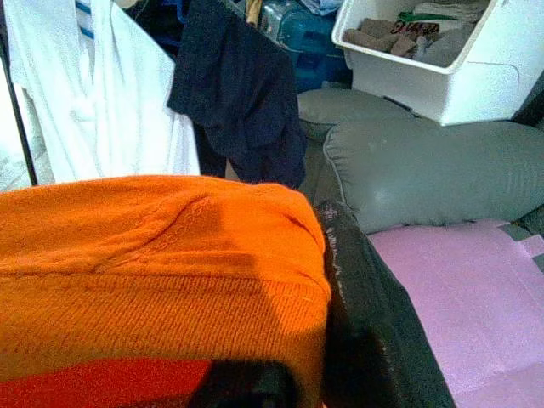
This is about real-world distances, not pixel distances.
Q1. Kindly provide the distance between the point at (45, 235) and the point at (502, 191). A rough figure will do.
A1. 91 centimetres.

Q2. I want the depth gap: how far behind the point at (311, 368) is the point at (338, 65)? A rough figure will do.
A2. 93 centimetres.

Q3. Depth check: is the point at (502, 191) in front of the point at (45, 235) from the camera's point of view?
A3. No.

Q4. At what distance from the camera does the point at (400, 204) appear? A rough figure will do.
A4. 68 centimetres.

